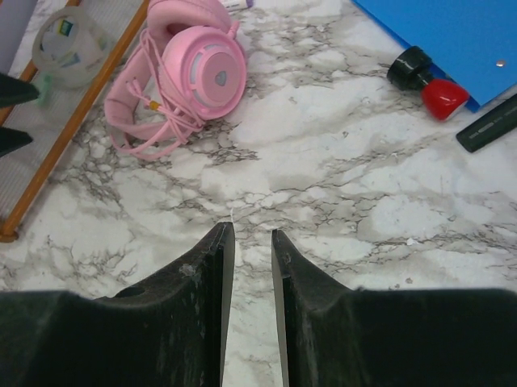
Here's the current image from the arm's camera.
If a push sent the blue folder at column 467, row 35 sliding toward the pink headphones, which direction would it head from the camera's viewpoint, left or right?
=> Left.
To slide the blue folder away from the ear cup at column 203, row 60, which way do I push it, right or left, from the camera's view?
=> Right.
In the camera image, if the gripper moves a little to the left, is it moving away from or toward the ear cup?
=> Toward.
